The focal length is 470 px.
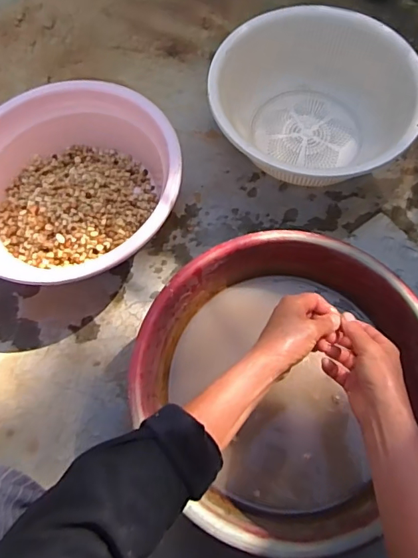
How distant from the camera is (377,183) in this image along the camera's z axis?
0.886 metres

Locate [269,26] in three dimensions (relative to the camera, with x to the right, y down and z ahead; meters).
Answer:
(0.113, -0.469, 0.835)

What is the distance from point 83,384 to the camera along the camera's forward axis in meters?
0.766

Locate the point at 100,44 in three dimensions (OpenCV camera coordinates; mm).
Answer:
(-245, -530, 1031)

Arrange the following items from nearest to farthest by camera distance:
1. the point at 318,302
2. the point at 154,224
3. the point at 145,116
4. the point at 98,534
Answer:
the point at 98,534
the point at 318,302
the point at 154,224
the point at 145,116

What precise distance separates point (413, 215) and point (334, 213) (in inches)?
5.60

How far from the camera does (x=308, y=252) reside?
2.206 ft

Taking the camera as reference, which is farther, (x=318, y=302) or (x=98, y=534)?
(x=318, y=302)

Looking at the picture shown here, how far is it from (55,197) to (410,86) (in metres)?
0.632

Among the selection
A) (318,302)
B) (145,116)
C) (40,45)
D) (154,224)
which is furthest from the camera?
(40,45)

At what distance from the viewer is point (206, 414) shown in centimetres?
43.2

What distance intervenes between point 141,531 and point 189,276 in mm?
349

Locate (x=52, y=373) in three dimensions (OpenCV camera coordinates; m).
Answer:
(-0.246, 0.146, 0.775)

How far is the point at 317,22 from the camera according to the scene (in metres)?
0.831

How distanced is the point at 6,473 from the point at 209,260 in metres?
0.367

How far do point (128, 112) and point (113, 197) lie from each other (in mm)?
150

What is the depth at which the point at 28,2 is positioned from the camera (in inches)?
43.11

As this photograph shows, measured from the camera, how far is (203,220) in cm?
85.9

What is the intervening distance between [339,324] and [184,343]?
0.907 ft

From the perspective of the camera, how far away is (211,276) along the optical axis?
27.16 inches

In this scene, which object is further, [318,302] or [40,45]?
[40,45]

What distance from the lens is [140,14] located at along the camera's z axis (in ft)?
3.447

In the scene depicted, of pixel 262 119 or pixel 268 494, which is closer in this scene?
pixel 268 494
